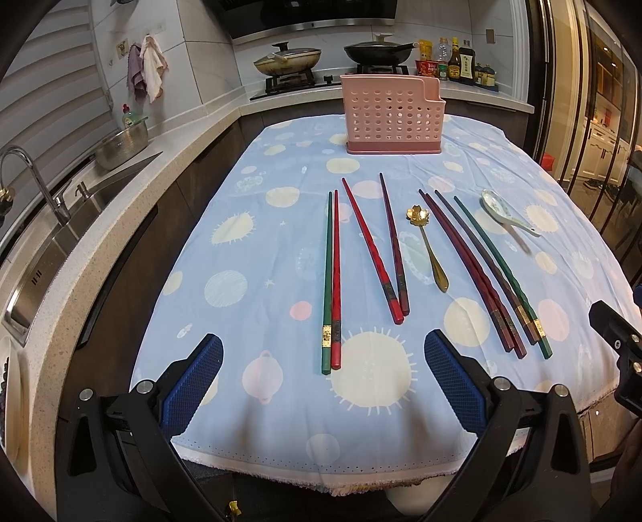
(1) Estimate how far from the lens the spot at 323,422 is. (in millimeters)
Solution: 145 mm.
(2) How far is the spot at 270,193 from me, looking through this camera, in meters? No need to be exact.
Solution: 0.35 m.
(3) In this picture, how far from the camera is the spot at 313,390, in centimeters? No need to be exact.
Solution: 16 cm.
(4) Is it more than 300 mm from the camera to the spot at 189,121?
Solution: Yes.
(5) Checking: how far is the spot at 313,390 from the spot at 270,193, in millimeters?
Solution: 279 mm.
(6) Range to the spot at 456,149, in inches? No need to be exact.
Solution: 16 in.
